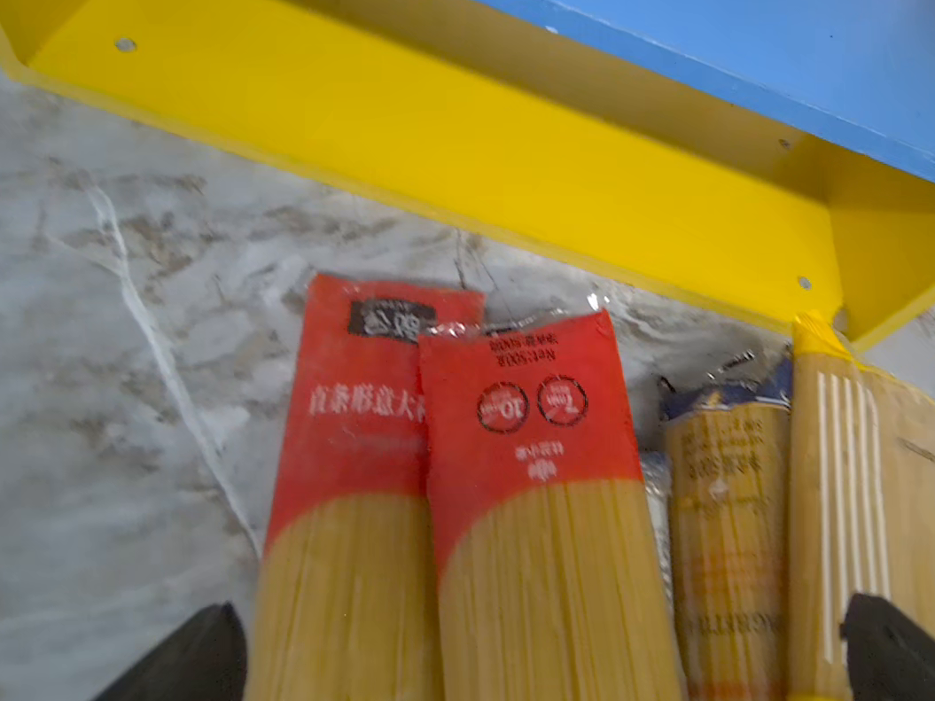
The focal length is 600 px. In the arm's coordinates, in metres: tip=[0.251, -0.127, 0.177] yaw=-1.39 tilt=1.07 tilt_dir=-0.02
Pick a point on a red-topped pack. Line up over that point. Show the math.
Red-topped pack: pixel (521, 390)
Where the gripper would land: (400, 683)
Offset right in the image ≈ 0.033 m
Offset up in the image ≈ 0.096 m
Image right, in the arm's axes = (cos(yaw), sin(yaw)) = (cos(-1.39), sin(-1.39)) = (0.180, -0.984)
Image up, in the arm's axes = (-sin(yaw), cos(yaw)) = (0.984, 0.180)
Move = offset right * image right + offset up * image up = 0.033 * (0.180, -0.984) + 0.096 * (0.984, 0.180) = (0.100, -0.015) m
New position = tip + move = (0.251, -0.127) + (0.100, -0.015) = (0.351, -0.142) m
Distance to move = sqrt(0.100^2 + (-0.015)^2) = 0.101 m
Lined up to begin with (within 0.02 m)? 0.101 >= 0.02, so no
